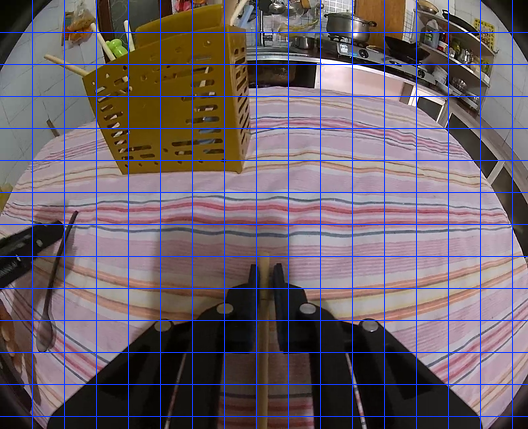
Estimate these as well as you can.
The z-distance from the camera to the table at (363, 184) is 17 cm.
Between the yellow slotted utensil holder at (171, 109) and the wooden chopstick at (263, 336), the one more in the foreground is the wooden chopstick.
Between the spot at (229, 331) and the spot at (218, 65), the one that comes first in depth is the spot at (229, 331).
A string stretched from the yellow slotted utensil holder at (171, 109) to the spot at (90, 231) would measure 14 cm.
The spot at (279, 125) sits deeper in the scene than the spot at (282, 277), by 13 cm.
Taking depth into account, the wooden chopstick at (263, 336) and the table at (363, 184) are 15 cm apart.
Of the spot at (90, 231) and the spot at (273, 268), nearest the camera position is the spot at (273, 268).
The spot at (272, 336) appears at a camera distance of 10 cm.
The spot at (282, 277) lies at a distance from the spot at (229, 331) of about 5 cm.
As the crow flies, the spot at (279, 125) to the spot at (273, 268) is 18 cm.
